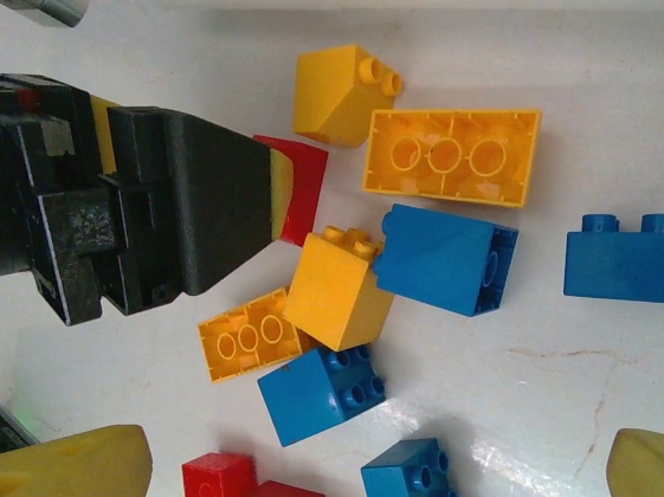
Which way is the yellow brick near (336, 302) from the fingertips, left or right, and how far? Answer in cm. The left/right displacement of the yellow brick near (336, 302) relative to the tool tip is 1.6cm left.
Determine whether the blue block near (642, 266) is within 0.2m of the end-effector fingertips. yes
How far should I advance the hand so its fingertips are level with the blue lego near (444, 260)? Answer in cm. Only counting the approach direction, the blue lego near (444, 260) is forward of the fingertip plane by 7.6cm.
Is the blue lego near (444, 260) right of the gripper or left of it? Relative to the end effector, the blue lego near (444, 260) falls on the right.
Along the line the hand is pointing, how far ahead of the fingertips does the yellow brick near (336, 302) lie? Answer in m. The remaining forward travel before the fingers are even with the yellow brick near (336, 302) is 0.090m.
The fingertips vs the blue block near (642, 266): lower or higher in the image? The fingertips are lower in the image.
